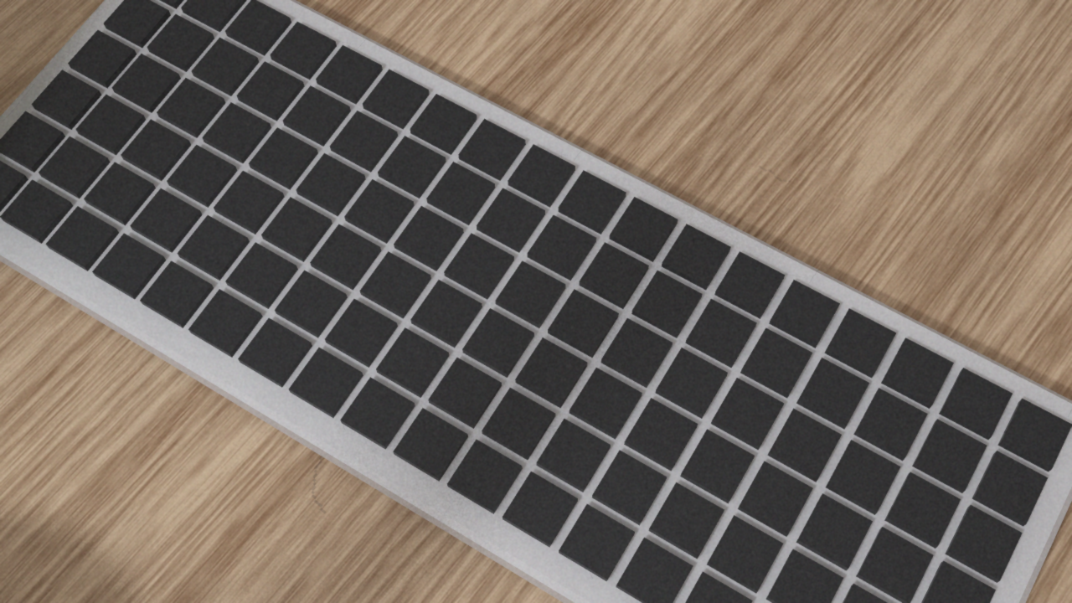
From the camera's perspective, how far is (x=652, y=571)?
1.213ft

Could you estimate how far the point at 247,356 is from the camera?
1.305 feet

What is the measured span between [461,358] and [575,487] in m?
0.054

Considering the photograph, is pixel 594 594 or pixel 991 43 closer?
pixel 594 594

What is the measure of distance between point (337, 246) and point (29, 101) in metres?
0.122

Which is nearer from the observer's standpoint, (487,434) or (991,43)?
(487,434)

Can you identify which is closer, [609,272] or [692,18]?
[609,272]

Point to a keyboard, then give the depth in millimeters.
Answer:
(516,324), 401 millimeters

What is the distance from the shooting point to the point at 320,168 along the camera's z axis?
0.424 m

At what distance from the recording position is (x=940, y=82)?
17.90 inches

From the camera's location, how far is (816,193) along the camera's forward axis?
43.8 centimetres

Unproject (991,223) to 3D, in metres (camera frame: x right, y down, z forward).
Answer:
(0.151, -0.026, 0.432)

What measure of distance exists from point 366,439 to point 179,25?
164 millimetres

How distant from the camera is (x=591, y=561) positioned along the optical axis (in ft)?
1.217

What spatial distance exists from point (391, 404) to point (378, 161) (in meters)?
0.086

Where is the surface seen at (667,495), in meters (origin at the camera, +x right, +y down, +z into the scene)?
(0.039, 0.057, 0.382)

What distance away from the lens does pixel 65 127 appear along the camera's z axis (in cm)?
43.5

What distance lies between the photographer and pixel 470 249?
0.412 m
